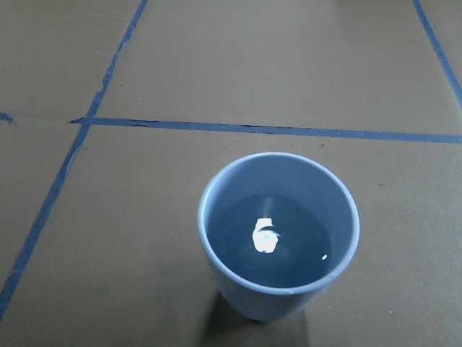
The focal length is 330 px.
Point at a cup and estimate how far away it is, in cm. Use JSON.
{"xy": [278, 220], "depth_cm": 22.5}
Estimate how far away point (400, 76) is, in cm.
39.1
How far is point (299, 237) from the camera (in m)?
0.222
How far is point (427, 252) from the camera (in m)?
0.264
